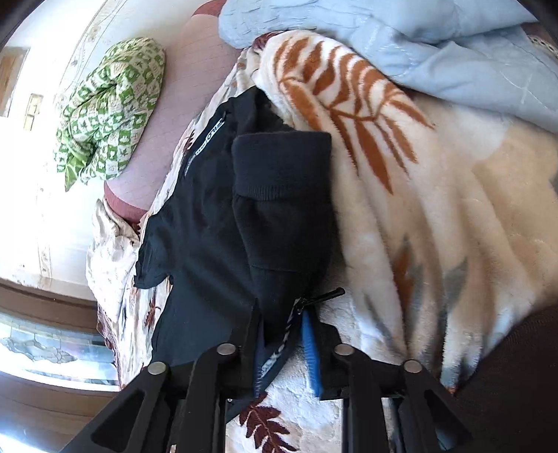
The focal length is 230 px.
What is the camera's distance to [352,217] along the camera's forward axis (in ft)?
0.362

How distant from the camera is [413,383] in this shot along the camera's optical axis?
49 millimetres

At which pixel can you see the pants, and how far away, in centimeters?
(247,220), 10.6 centimeters

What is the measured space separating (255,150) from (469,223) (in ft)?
0.344

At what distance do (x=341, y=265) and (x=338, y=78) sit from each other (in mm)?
131

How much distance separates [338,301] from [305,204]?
61 millimetres

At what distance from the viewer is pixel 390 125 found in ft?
0.346

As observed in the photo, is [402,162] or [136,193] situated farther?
[136,193]

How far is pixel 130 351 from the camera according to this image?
19.38 inches

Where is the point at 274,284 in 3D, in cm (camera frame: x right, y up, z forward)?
(-0.2, -2.7, 10.3)

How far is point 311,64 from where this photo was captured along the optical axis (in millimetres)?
142

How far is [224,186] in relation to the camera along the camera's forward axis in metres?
0.216

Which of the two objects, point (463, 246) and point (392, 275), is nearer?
point (463, 246)

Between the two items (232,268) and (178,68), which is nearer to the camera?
(232,268)

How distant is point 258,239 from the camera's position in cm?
10.4

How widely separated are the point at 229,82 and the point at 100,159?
429 millimetres

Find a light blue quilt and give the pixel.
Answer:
(414,41)

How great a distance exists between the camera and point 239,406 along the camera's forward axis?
0.149 meters

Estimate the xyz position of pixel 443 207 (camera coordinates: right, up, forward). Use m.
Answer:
(0.075, 0.010, 0.084)
